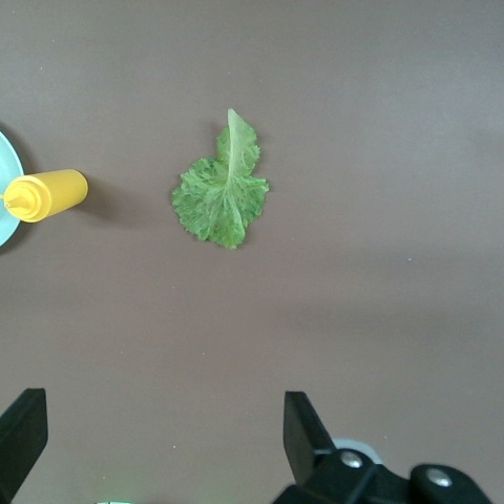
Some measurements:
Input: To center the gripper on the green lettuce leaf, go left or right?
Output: right
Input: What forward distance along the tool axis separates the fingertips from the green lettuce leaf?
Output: 37.7 cm
